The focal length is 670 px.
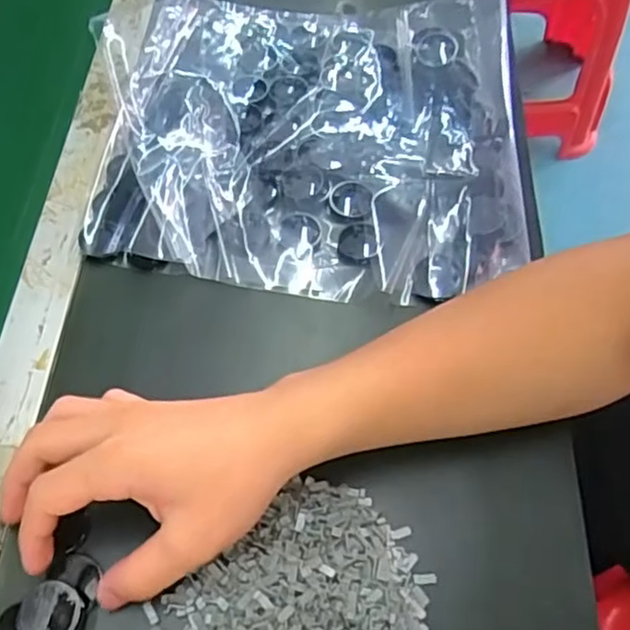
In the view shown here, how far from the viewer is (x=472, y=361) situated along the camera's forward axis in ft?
1.117

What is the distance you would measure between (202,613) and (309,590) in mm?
55

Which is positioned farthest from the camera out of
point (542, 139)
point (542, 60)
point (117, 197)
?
point (542, 60)

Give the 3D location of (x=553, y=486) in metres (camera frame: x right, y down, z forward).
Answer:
(0.126, 0.092, 0.377)

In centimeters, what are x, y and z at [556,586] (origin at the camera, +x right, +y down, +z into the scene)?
(12.1, 13.7, 35.7)

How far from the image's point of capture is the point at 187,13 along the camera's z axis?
549mm

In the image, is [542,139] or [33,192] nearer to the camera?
[542,139]

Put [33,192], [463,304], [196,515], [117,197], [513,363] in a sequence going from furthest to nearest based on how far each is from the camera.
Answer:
[33,192] > [117,197] > [463,304] > [513,363] > [196,515]

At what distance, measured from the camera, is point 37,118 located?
184.9 centimetres

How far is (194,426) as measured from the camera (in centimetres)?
32.0

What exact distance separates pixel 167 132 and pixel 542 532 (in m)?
0.350

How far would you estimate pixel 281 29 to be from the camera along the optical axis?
54.3 cm

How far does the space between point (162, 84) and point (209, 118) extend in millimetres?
48

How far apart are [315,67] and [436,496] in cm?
34.0

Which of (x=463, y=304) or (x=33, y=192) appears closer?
(x=463, y=304)

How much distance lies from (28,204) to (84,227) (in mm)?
1743

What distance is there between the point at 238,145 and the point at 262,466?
0.261 m

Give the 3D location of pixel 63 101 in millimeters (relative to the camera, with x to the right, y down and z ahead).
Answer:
(-717, -608, 1828)

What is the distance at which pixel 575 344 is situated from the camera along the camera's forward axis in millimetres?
344

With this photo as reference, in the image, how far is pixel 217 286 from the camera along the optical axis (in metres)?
0.435

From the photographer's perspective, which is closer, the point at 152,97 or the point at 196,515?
the point at 196,515

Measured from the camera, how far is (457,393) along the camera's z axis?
0.341 metres

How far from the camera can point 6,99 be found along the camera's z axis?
5.920 ft
